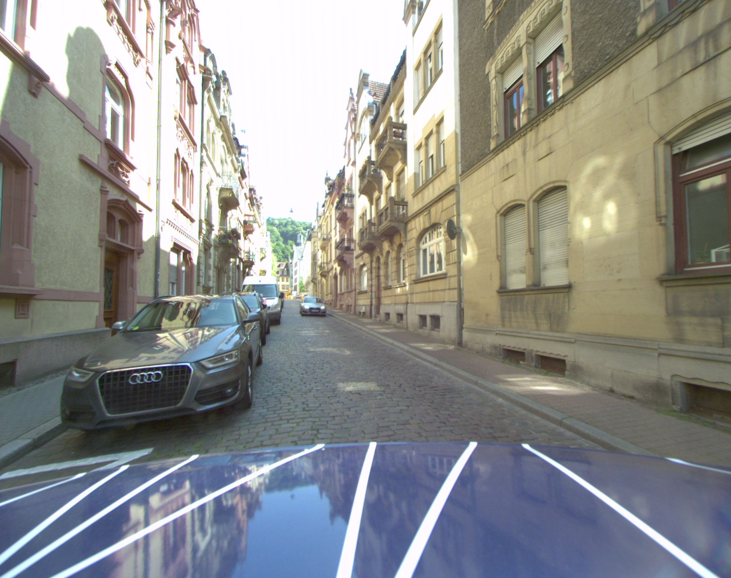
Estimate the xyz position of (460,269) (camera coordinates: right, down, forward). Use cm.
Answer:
(280, -57, 864)

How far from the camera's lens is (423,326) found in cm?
1103

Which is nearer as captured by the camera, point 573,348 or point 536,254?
point 573,348

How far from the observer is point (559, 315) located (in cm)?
529

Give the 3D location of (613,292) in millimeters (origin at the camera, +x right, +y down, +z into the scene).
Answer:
(3813, 63, 4437)

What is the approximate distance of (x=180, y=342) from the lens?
401 cm

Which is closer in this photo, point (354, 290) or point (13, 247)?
point (13, 247)

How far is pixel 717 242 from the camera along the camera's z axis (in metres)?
4.98

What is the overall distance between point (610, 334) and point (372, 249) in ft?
45.5

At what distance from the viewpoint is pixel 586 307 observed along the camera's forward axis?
4.86m

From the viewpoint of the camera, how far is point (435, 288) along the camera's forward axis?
993 cm

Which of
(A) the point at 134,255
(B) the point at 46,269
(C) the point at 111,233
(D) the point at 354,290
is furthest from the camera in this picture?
(D) the point at 354,290

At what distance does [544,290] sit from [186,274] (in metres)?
13.9

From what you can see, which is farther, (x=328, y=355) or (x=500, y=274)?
(x=328, y=355)

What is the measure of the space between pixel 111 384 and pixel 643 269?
21.6ft

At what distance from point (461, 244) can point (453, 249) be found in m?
0.27

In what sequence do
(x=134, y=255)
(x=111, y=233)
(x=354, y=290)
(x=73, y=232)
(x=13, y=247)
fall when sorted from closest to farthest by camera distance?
1. (x=13, y=247)
2. (x=73, y=232)
3. (x=111, y=233)
4. (x=134, y=255)
5. (x=354, y=290)

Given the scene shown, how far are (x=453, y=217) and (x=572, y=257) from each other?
4.24 metres

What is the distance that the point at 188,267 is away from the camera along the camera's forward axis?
13.6m

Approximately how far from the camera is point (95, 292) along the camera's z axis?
22.5 ft

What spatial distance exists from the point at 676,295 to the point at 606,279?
91 cm

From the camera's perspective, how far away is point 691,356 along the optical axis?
3.49 m

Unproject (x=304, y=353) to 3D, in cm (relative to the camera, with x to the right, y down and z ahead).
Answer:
(-170, 184, 840)
